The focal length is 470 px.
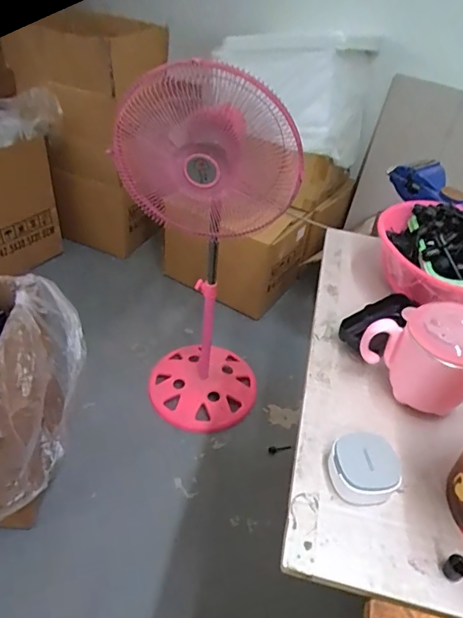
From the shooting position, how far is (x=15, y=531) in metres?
1.07

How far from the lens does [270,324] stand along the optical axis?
5.144 feet

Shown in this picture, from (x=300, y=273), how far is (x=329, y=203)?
260 millimetres

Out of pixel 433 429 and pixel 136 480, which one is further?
pixel 136 480

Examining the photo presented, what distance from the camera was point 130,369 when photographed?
1.38 m

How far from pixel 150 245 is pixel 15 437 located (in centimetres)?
100.1

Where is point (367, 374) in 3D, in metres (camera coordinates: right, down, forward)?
(0.144, 0.069, 0.501)

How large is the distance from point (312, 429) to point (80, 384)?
1.00 metres

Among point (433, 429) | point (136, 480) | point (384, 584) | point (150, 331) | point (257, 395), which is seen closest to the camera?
point (384, 584)

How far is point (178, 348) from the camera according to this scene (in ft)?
4.75

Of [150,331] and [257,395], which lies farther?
[150,331]

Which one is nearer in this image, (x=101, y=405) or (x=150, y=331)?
(x=101, y=405)

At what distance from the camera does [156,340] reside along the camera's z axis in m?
1.50

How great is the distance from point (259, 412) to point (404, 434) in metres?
0.89

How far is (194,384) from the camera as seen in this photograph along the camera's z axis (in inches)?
51.78

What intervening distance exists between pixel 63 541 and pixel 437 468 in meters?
0.95

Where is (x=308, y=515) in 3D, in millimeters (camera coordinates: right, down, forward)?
(62, 166, 381)

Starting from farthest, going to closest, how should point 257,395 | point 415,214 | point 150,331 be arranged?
point 150,331 > point 257,395 > point 415,214

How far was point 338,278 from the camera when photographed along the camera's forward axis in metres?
0.62

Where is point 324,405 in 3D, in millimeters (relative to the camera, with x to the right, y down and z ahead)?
(91, 94, 462)

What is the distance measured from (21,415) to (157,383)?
1.665 ft

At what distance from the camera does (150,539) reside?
1.09 m

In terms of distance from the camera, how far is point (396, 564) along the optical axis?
360mm
